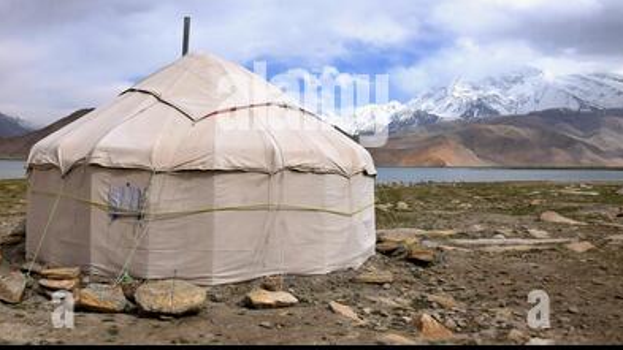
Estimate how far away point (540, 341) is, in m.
6.180
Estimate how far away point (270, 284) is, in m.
7.812
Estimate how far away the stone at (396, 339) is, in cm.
602.0
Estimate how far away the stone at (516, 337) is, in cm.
631.2
